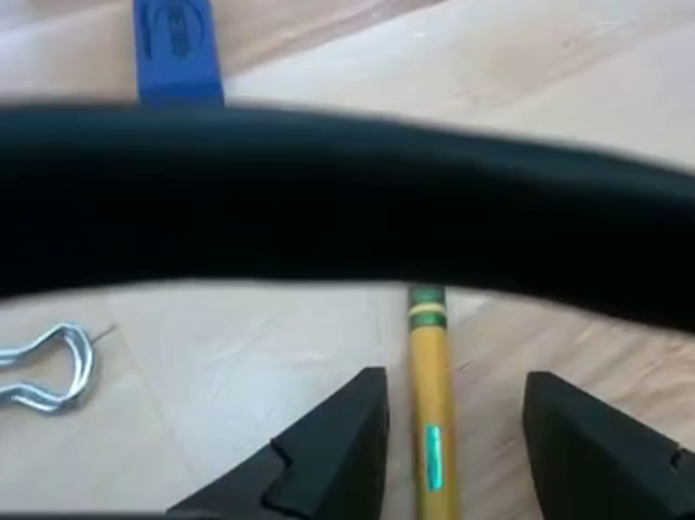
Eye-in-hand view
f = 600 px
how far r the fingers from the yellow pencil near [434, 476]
1.5 centimeters
